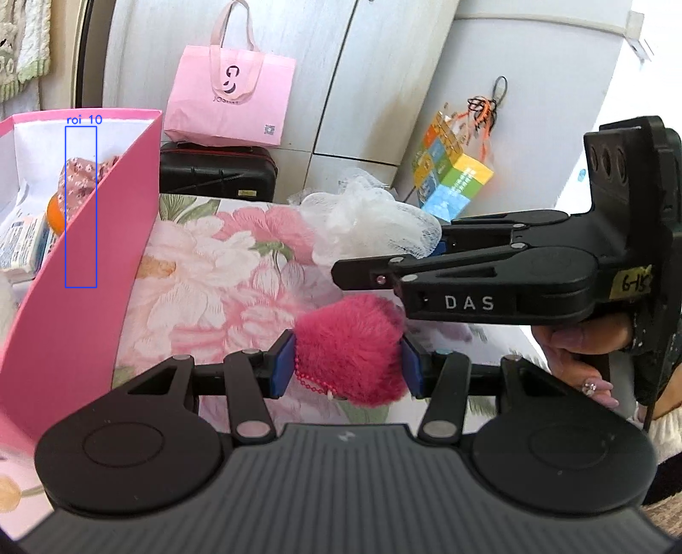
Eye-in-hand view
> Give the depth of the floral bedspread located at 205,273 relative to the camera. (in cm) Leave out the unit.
25.4
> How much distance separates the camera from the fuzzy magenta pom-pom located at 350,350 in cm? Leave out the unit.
13.0
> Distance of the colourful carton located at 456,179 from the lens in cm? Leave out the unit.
72.7
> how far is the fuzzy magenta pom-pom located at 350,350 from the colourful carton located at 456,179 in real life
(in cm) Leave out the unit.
69.9
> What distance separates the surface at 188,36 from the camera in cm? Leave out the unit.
62.4
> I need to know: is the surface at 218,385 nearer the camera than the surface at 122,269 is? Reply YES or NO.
YES
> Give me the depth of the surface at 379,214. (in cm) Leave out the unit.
18.8
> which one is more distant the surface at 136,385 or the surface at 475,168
surface at 475,168
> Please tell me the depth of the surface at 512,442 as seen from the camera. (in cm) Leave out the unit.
5.2
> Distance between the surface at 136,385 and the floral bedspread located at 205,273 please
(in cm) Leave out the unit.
19.5
